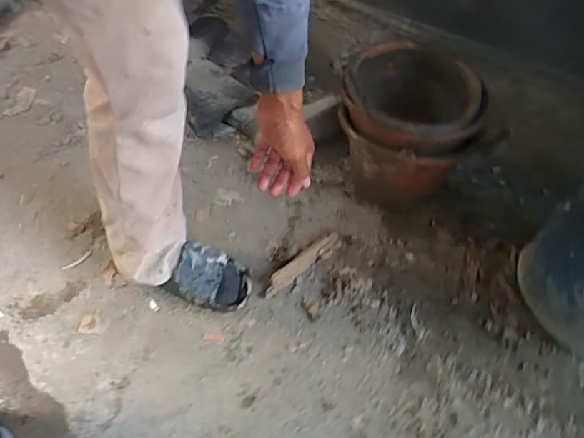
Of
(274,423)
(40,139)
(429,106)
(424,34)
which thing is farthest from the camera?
(40,139)

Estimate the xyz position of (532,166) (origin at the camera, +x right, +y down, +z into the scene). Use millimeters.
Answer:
(552, -122, 1056)

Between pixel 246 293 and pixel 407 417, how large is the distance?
0.35 metres

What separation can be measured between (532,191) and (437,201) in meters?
0.21

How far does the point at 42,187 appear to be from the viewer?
1.05 m

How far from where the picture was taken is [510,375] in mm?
819

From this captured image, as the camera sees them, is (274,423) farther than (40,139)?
No

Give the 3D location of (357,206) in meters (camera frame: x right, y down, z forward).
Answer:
(0.151, -0.028, 1.059)

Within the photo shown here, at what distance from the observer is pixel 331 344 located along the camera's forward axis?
0.84 metres

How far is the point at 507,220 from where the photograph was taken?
1.05 metres

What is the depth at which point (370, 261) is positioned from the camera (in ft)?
3.14

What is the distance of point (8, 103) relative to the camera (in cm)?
126.6

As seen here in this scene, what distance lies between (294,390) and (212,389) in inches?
5.48

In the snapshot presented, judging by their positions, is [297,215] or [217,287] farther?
[297,215]

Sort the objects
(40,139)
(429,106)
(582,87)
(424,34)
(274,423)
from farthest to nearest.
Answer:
(40,139) > (424,34) > (429,106) > (582,87) > (274,423)

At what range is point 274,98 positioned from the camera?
2.074ft

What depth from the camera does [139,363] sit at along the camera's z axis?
79.4cm

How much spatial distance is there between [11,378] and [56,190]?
1.453ft

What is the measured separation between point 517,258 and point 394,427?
436 mm

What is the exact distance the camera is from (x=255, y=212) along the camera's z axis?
104.1 centimetres

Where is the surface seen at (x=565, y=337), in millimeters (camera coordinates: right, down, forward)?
(481, 208, 811)

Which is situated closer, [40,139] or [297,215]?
[297,215]

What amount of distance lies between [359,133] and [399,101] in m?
0.17
